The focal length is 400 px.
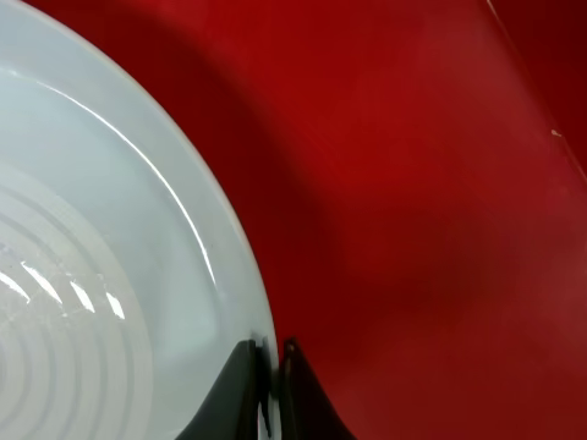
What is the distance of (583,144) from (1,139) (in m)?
0.142

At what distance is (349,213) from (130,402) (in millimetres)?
80

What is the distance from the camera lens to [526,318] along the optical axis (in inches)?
4.01

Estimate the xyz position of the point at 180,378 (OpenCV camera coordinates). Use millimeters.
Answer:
(-31, 43, 106)

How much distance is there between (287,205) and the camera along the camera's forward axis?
9.9 cm

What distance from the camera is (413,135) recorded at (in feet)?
0.315

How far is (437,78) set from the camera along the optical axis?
0.094 metres

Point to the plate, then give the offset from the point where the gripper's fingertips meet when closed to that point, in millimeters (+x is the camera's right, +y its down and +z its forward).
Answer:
[40, 245], offset (-62, -27, 8)

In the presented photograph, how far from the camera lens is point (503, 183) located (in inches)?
3.84

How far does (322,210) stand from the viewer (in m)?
0.099

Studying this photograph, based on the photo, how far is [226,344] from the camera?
10.4 centimetres

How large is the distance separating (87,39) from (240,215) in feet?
0.186

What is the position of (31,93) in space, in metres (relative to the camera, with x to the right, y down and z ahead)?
(-0.067, -0.032, 0.097)

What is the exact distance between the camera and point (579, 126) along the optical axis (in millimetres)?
91

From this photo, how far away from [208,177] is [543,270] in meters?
0.086
